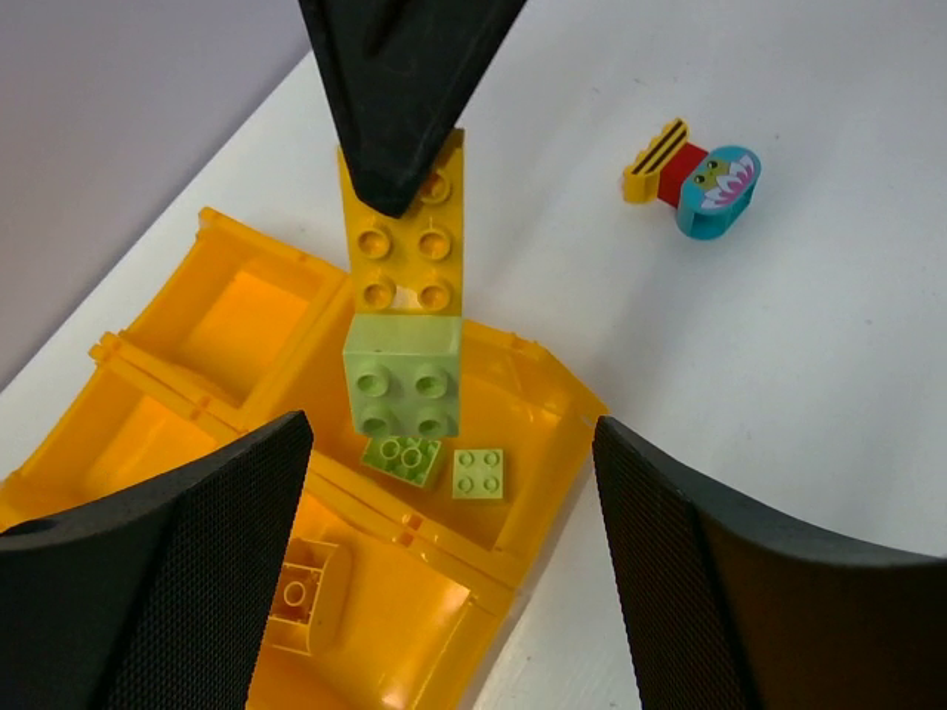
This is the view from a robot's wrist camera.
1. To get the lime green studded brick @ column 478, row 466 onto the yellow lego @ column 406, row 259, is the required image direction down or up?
up
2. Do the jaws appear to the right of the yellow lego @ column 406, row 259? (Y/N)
Y
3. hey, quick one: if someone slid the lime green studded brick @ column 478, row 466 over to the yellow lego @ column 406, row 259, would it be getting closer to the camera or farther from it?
closer
